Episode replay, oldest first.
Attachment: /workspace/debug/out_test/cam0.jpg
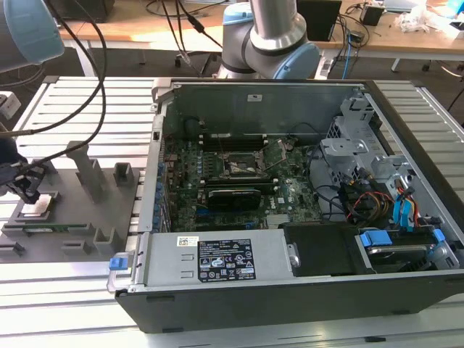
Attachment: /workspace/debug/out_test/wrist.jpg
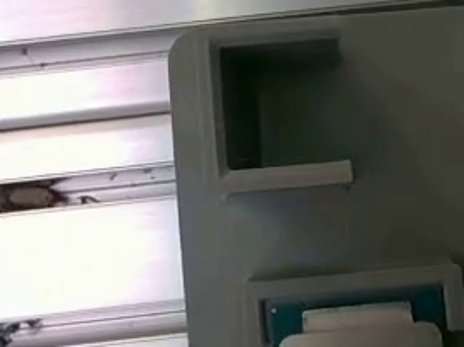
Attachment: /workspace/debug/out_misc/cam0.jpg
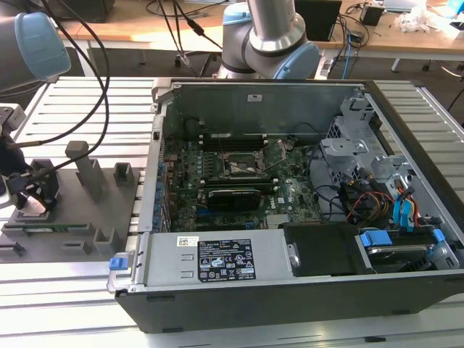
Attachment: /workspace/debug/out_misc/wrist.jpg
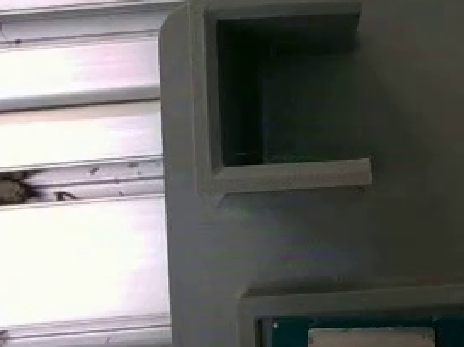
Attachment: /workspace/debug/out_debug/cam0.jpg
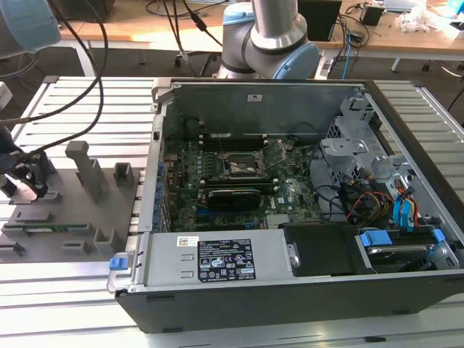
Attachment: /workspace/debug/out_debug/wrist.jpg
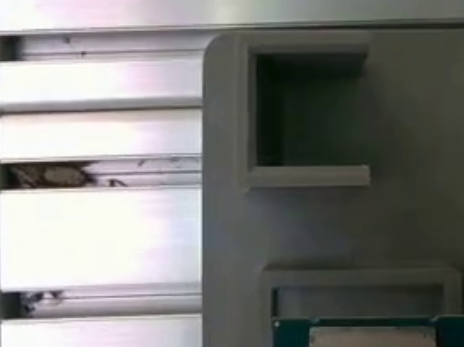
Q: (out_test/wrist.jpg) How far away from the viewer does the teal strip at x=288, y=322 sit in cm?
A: 17.7 cm
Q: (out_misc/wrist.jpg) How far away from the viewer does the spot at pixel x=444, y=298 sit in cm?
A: 14.9 cm
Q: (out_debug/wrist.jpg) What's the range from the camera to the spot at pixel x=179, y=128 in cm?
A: 21.5 cm
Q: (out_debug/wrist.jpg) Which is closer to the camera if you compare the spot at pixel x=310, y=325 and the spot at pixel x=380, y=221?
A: The spot at pixel x=310, y=325
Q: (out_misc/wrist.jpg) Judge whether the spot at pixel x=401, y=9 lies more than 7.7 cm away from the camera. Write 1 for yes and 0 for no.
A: 1
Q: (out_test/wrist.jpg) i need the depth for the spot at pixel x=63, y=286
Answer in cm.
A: 20.4 cm
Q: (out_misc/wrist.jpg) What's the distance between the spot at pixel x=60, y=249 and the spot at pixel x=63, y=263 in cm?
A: 0.4 cm
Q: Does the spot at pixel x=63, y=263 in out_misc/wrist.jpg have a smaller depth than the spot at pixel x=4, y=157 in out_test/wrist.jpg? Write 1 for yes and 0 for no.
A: 1
